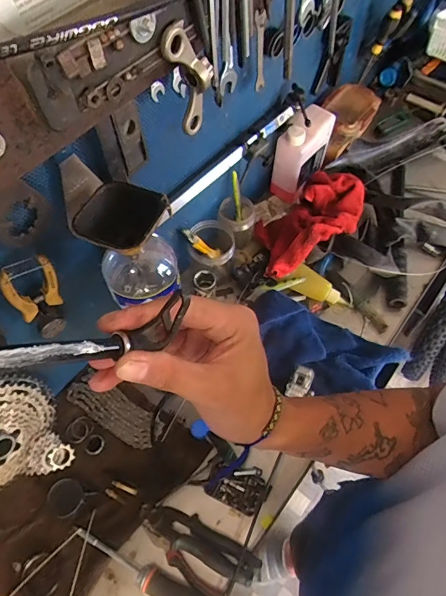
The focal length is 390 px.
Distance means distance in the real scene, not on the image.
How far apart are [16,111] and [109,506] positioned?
0.625 meters

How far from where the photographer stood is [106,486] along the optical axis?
647mm

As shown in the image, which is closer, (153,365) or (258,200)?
(153,365)

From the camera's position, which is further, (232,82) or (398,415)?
(232,82)

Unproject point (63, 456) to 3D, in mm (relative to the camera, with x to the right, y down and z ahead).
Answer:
(-268, 266, 665)

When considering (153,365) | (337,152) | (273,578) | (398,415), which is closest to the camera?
(153,365)

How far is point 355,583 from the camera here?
37.3 cm

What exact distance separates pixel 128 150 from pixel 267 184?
0.497m

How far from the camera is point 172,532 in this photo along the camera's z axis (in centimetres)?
59.2

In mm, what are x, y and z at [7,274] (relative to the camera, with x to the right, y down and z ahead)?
(-250, -27, 456)

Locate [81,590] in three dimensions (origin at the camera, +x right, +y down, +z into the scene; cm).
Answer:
(-20.7, 42.8, 57.8)

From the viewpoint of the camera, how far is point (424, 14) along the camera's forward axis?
1012 mm

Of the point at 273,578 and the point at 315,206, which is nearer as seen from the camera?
the point at 315,206

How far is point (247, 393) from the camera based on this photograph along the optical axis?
0.261 meters

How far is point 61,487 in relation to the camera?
2.128 feet

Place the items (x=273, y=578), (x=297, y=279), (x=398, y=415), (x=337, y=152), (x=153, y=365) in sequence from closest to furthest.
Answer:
(x=153, y=365) < (x=398, y=415) < (x=297, y=279) < (x=337, y=152) < (x=273, y=578)

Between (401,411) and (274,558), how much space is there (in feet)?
3.924

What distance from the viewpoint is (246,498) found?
618mm

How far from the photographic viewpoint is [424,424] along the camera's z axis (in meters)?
0.386

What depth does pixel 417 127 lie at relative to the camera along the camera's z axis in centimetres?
101.6

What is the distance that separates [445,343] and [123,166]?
1.042m

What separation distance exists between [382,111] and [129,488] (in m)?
1.175

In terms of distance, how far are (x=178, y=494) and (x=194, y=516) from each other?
0.136ft
